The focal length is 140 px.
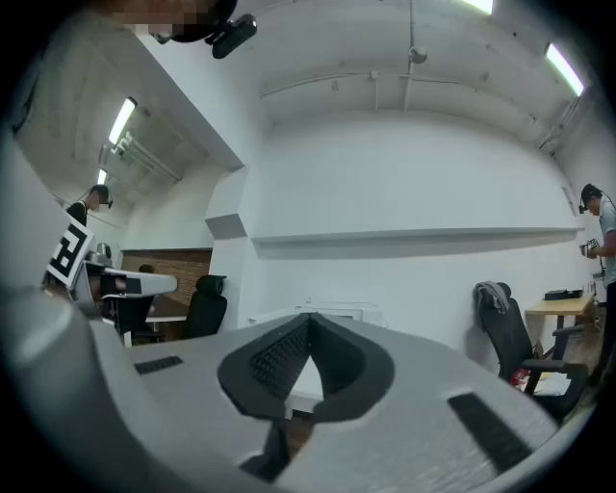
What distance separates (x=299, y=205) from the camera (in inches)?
43.48

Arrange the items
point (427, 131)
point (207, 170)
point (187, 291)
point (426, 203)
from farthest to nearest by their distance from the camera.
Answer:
point (207, 170), point (187, 291), point (427, 131), point (426, 203)

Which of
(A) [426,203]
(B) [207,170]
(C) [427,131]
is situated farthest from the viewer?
(B) [207,170]

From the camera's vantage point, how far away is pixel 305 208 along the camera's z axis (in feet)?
3.552

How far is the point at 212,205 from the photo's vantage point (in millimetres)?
1141

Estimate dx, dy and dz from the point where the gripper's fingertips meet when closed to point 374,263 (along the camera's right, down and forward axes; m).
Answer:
(0.475, 0.095, 0.875)

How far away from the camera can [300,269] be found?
1.110m

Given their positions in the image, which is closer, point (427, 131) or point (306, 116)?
point (427, 131)

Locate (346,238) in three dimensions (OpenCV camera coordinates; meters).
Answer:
(0.277, -0.032, 1.050)

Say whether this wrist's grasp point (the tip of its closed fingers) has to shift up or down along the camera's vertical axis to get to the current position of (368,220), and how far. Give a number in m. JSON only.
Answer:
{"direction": "up", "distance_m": 0.205}

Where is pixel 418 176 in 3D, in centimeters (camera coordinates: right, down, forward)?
(85.5, -51.9, 92.9)

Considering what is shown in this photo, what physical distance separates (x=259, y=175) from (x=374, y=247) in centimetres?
120.9

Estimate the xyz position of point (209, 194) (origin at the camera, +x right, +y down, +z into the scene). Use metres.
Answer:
(-1.269, -0.618, 1.587)

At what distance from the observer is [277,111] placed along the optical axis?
148.6cm

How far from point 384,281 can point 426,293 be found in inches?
12.74

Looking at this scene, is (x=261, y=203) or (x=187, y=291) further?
(x=187, y=291)

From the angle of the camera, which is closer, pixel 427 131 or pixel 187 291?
pixel 427 131

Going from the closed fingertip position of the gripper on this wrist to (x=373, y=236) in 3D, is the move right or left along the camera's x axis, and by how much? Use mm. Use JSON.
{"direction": "right", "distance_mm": 471}

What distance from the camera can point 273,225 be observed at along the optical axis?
1.108 metres

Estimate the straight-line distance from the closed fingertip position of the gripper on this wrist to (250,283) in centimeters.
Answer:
111.8

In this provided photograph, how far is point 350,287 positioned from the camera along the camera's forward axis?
976 millimetres

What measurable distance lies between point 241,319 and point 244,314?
5.0 cm

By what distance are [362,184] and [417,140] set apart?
84.2cm

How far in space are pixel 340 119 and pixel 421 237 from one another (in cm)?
151.9

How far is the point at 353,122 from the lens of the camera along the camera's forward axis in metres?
1.296

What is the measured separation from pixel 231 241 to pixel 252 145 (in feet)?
3.334

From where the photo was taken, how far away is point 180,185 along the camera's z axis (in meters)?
2.022
